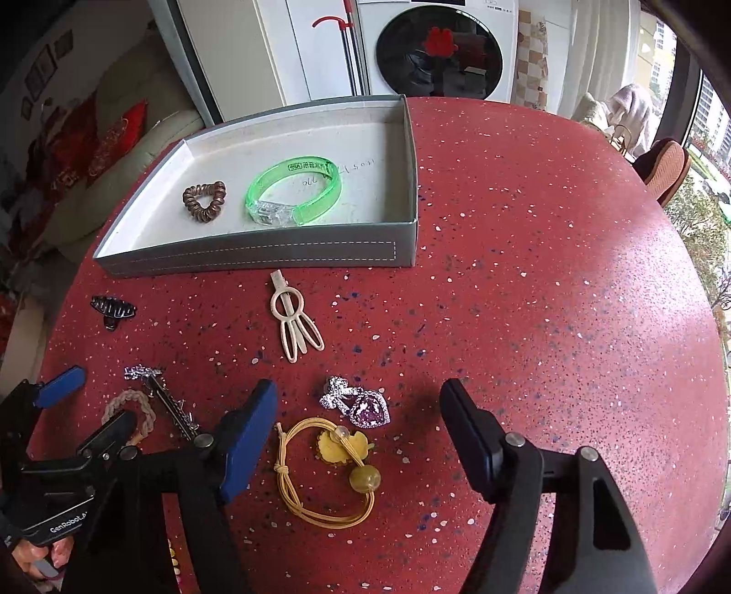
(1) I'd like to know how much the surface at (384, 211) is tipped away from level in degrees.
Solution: 0 deg.
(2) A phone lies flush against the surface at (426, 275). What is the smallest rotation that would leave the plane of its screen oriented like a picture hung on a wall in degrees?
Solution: 90 deg.
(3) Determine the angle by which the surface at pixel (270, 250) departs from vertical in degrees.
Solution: 1 deg.
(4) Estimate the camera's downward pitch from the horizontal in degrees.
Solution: 58 deg.
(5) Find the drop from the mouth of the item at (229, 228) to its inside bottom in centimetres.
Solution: 3.2 centimetres.
